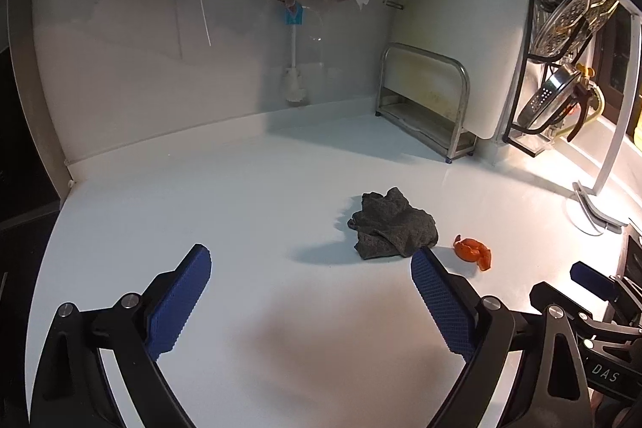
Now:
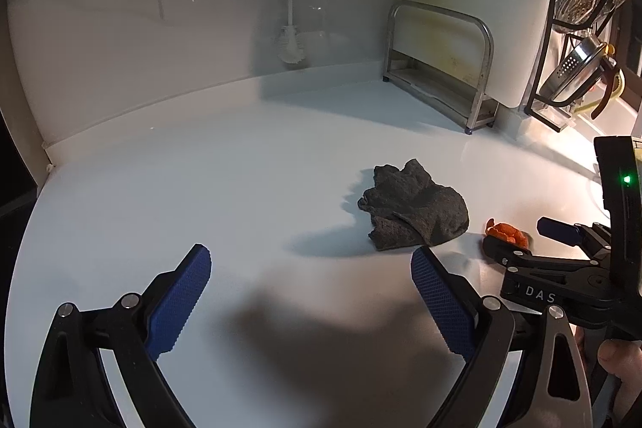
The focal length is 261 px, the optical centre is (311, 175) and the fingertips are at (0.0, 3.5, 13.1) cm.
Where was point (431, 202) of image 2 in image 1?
[405, 221]
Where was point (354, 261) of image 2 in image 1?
[344, 268]
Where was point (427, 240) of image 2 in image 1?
[402, 251]
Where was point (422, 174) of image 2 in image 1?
[401, 200]
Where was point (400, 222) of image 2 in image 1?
[379, 237]
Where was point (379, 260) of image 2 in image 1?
[364, 267]
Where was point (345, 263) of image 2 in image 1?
[336, 269]
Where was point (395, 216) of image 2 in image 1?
[375, 232]
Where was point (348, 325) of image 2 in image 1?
[340, 325]
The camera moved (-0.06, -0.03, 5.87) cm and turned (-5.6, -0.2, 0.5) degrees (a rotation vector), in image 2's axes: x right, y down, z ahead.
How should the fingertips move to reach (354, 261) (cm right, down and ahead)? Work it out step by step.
Same point in image 1: (344, 268)
Lens distortion: small
With the camera's turn undone = (344, 268) rotated by (5.6, 0.2, -0.5) degrees = (345, 240)
Parallax in y = 240 - 261 = -21 px
Pixels from centre = 240 - 175 = 65 px
Depth = (focal length × move down - pixels from centre × move ahead) / parallax = (261 × (-0.03) - 65 × 5.87) / (-21) = (-7.83 - 381.55) / (-21) = -389.38 / (-21) = 18.5 cm
Right of the camera ≈ 3.2 cm
Down from the camera ≈ 6.4 cm
From the fingertips = (right, down, depth) - fingertips = (3.2, 6.4, 18.5) - (0.0, 3.5, 13.1) = (3.2, 2.9, 5.4) cm
Is that point where the fingertips would close? no
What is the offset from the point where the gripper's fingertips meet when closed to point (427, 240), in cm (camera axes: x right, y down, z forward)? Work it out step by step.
Same point in image 1: (402, 251)
Lens distortion: too large to triangulate
Estimated depth ≈ 18.5 cm
Right of the camera ≈ 9.1 cm
Down from the camera ≈ 5.1 cm
From the fingertips = (right, down, depth) - fingertips = (9.1, 5.1, 18.5) - (0.0, 3.5, 13.1) = (9.1, 1.6, 5.4) cm
Is that point where the fingertips would close? no
